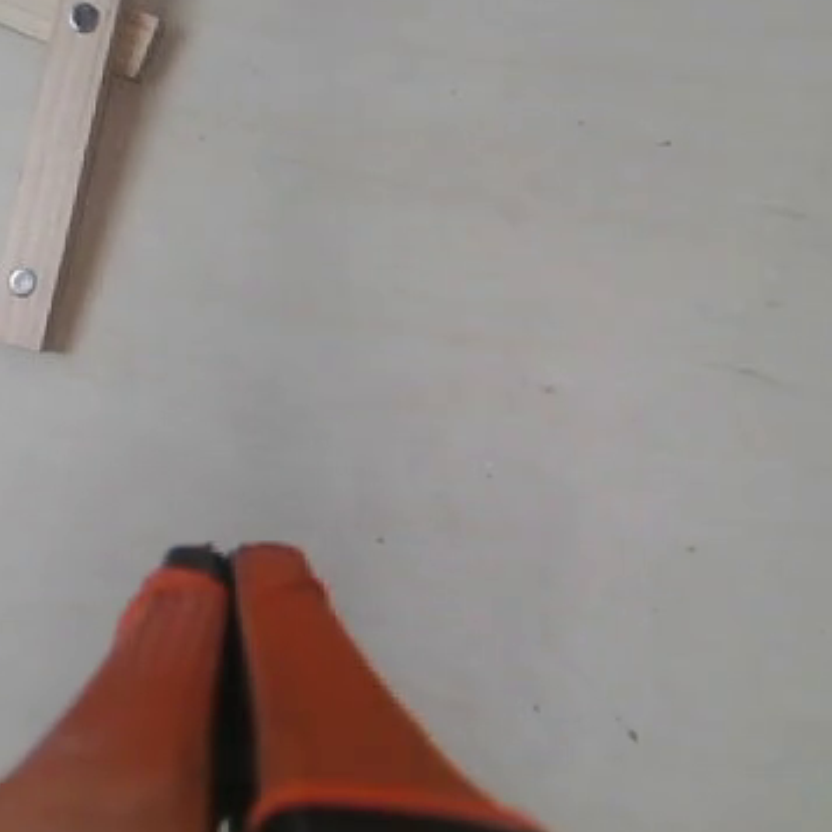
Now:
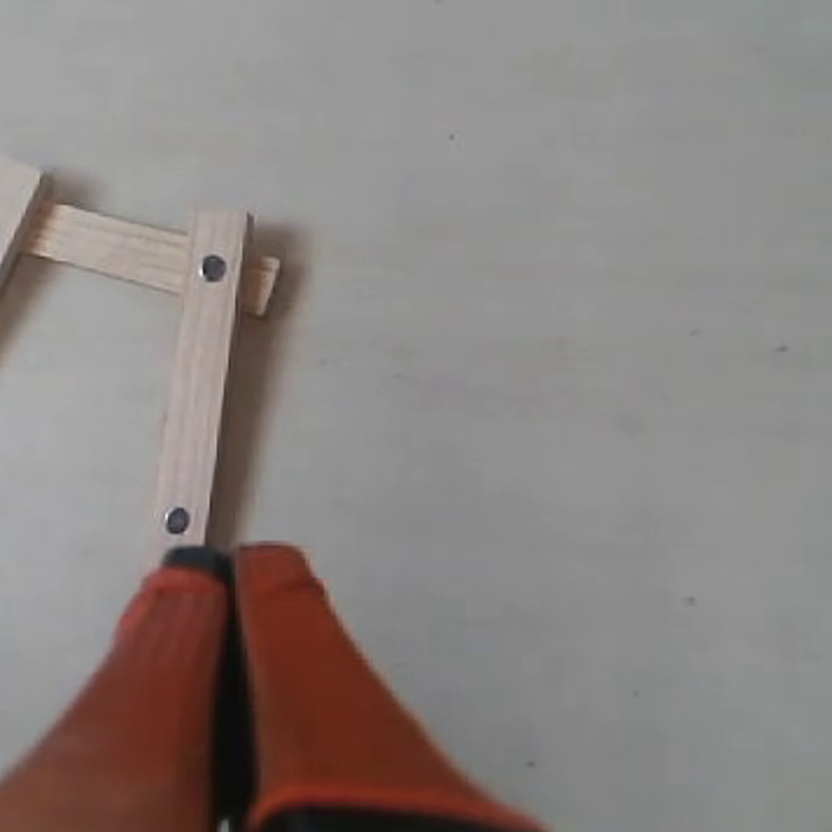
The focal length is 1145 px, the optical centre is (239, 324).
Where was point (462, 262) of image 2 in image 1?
[353, 36]
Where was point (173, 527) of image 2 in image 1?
[18, 291]
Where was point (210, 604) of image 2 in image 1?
on the gripper
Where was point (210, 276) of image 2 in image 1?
[82, 26]
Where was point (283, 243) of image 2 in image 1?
[164, 0]
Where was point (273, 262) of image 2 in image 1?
[152, 19]
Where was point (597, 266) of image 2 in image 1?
[492, 54]
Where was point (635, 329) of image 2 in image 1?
[521, 124]
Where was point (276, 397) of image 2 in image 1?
[141, 165]
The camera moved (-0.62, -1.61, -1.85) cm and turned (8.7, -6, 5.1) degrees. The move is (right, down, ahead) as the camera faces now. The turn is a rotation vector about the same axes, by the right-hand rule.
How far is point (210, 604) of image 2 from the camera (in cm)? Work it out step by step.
Match in image 1: it moves with the camera, so can't triangulate
Depth ≈ 10.0 cm
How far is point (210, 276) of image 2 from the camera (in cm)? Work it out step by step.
Match in image 1: (82, 26)
Lens distortion: small
Without the rotation = (82, 26) rotated by (-8.7, 6, -5.1) degrees = (188, 217)
Disparity in y = 217 − 276 = -59 px
Pixels from centre = 217 − 324 = -107 px
Depth = (focal length × move down − pixels from centre × move ahead) ÷ disparity = (1145 × (-1.61) − (-107) × (-1.85)) ÷ (-59) = (-1843.45 − 197.95) ÷ (-59) = -2041.4 ÷ (-59) = 34.6 cm
